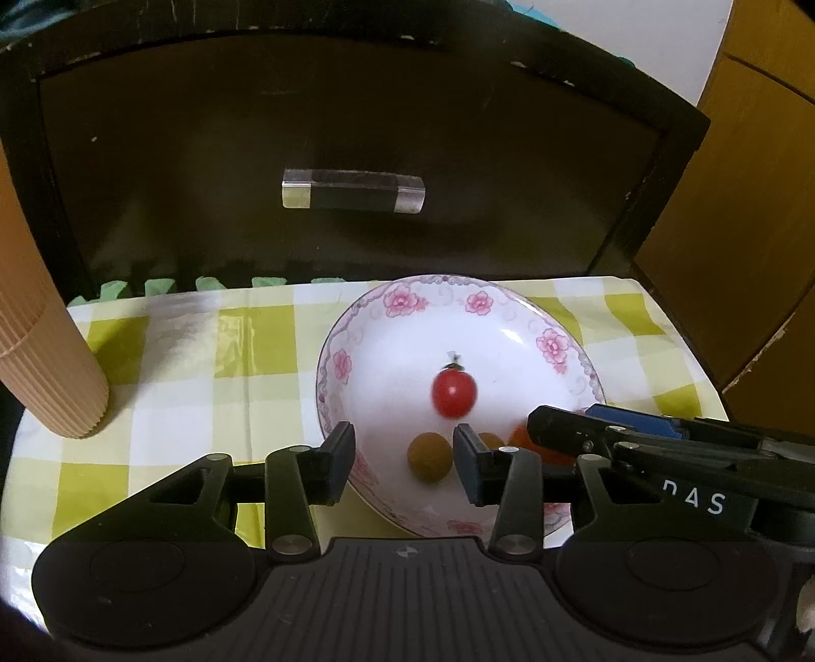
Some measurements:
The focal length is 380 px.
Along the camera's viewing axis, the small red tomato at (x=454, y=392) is 0.227 metres out.
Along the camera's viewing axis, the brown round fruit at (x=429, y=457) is 0.195 metres out.
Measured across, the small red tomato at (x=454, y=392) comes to 0.030 metres.
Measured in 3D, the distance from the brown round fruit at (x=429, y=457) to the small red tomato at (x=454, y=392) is 0.047 metres.
